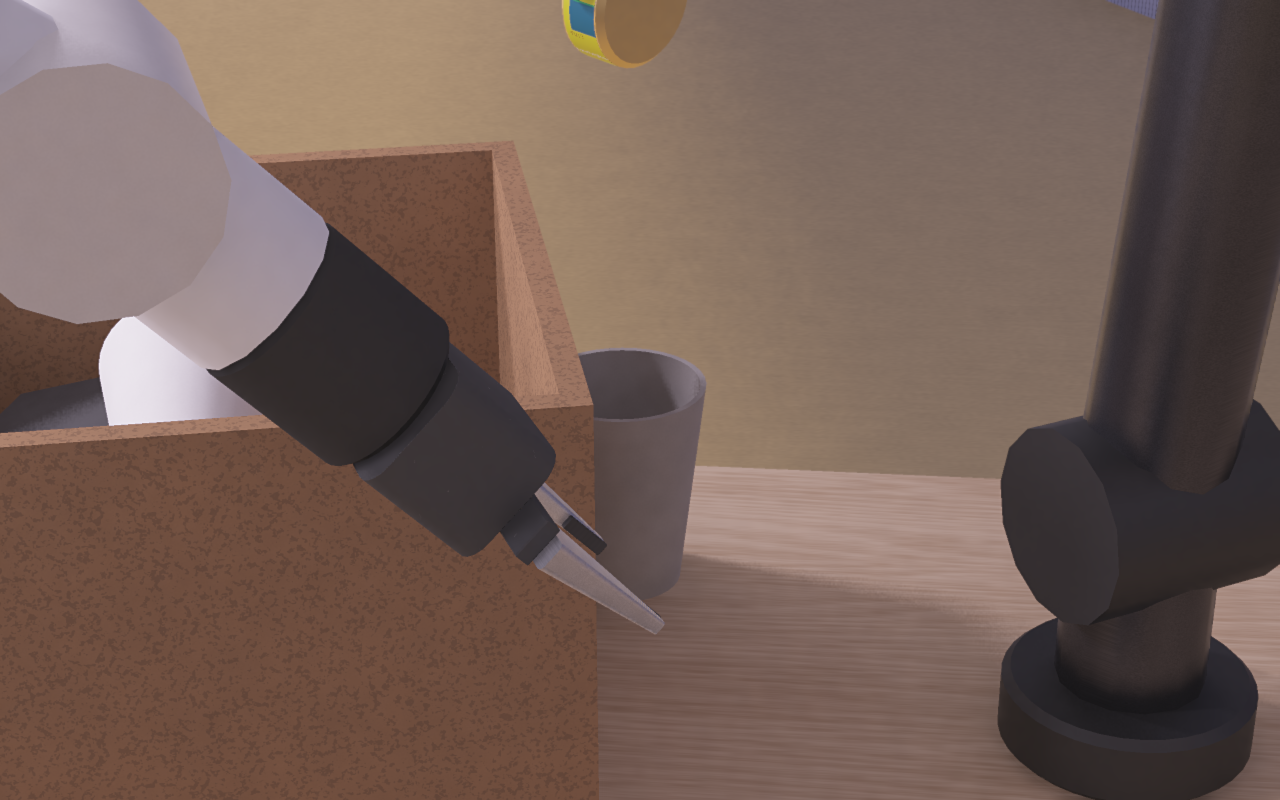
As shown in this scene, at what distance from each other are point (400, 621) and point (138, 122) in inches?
13.46

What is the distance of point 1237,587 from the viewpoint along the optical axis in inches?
46.71

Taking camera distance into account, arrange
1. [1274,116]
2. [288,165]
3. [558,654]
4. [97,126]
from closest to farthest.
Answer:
[97,126] < [1274,116] < [558,654] < [288,165]

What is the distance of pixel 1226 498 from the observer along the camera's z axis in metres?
0.976

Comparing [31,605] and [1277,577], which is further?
[1277,577]

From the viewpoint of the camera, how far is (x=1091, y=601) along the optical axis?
982 millimetres

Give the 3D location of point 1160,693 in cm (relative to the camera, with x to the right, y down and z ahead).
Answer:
(23.1, 13.0, 101.9)

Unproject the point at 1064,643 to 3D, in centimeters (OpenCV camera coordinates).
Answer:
(19.1, 11.0, 103.5)

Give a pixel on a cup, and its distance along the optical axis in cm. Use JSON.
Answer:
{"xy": [643, 461], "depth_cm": 113.0}

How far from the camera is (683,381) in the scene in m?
1.178

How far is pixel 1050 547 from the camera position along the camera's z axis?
1.003 m

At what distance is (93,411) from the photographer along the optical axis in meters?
1.065

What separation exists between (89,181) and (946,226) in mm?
2857

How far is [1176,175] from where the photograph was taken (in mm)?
899

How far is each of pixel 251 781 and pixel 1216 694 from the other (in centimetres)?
43.0

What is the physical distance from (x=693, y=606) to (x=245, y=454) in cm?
35.8

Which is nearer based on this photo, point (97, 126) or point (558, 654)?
point (97, 126)

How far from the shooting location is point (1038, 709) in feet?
3.369
